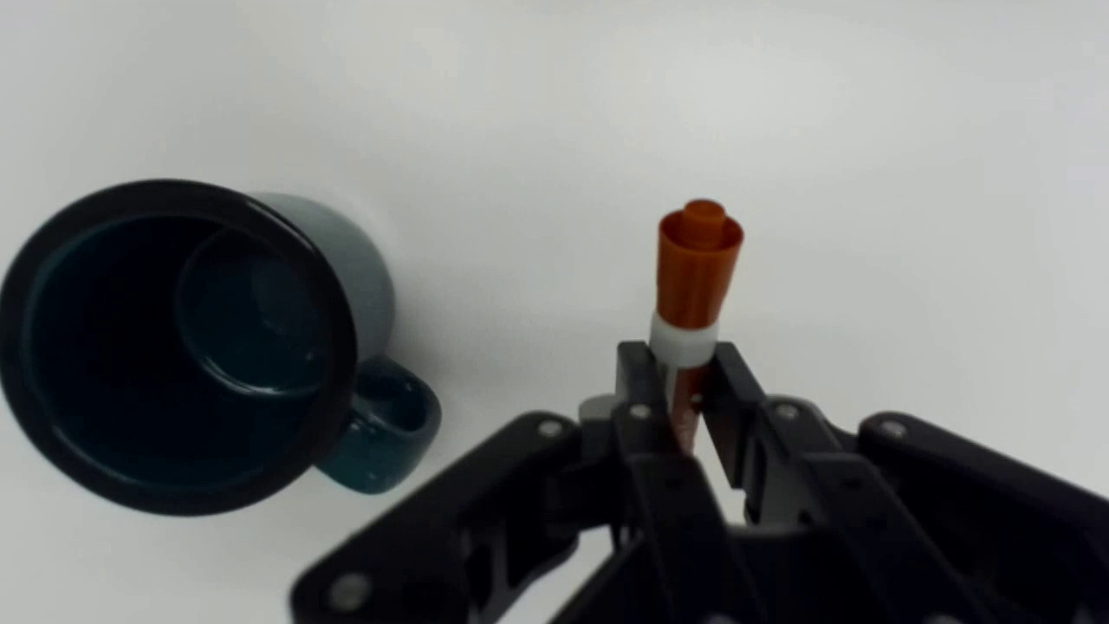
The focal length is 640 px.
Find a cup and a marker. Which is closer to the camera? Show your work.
Cup: at (202, 378), depth ≈ 25.9 cm
Marker: at (698, 232), depth ≈ 13.6 cm
Compare the depths: 13.6 < 25.9
Answer: marker
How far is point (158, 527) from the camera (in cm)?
29.1
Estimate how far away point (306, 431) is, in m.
0.197
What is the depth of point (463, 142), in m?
0.269
